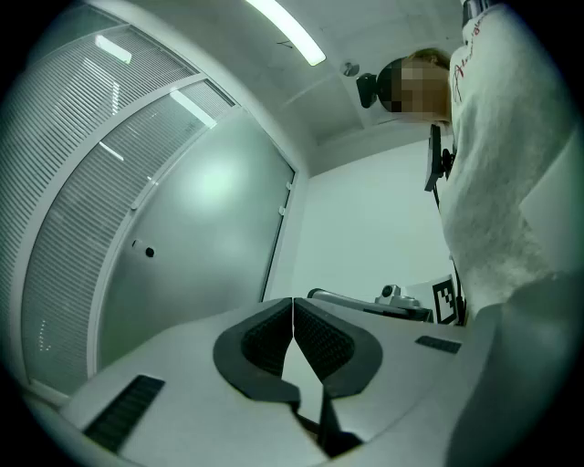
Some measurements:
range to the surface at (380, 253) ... 825 millimetres
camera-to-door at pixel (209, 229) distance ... 692 millimetres
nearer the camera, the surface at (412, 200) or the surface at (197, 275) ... the surface at (197, 275)
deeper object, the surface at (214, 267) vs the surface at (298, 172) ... the surface at (298, 172)
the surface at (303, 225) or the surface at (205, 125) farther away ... the surface at (303, 225)
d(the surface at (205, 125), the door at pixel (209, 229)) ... 715 millimetres
